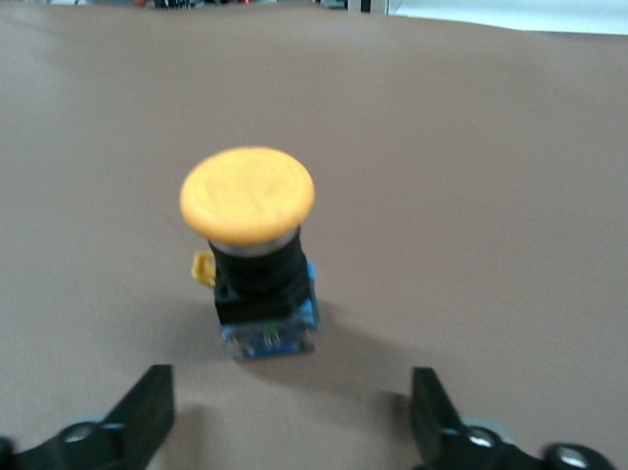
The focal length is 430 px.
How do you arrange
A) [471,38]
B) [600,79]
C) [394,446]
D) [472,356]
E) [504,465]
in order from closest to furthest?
1. [504,465]
2. [394,446]
3. [472,356]
4. [600,79]
5. [471,38]

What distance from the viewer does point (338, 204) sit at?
0.779 ft

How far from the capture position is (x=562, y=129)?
290 mm

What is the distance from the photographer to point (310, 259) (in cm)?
20.7

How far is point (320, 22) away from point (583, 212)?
359mm

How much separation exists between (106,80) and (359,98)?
225 mm

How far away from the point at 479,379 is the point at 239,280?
95 millimetres

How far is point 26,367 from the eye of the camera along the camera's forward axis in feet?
0.549

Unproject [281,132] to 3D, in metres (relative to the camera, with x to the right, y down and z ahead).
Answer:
(-0.022, -0.071, 0.297)

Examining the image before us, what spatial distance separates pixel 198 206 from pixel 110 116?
0.812 ft

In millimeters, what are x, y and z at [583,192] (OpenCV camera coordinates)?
(151, -24, 237)

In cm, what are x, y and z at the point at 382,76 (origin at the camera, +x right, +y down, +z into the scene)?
(5.8, -13.5, 36.3)

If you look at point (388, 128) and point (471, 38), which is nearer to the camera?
point (388, 128)

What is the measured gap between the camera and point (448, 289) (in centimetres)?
18.9

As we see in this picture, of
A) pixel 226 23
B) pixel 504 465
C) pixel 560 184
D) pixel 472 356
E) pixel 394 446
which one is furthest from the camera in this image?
pixel 226 23

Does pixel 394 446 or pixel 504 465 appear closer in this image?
pixel 504 465

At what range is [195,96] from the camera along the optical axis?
345mm

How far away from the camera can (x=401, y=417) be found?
0.484 ft

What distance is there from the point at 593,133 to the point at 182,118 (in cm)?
28.8

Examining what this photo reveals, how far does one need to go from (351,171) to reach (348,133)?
48mm

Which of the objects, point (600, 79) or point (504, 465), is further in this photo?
point (600, 79)

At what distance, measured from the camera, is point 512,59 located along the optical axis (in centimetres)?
38.4

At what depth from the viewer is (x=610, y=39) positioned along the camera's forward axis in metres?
0.416
